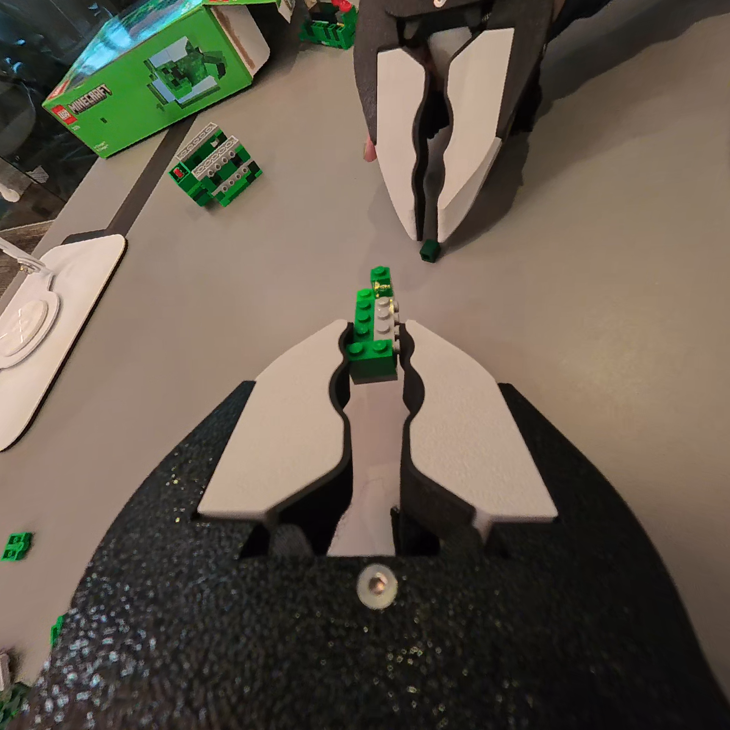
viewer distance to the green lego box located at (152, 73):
38 centimetres
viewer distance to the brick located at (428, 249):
19 centimetres
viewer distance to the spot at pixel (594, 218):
17 centimetres
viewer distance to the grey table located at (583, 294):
16 centimetres
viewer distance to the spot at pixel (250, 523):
6 centimetres
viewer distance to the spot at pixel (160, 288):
30 centimetres
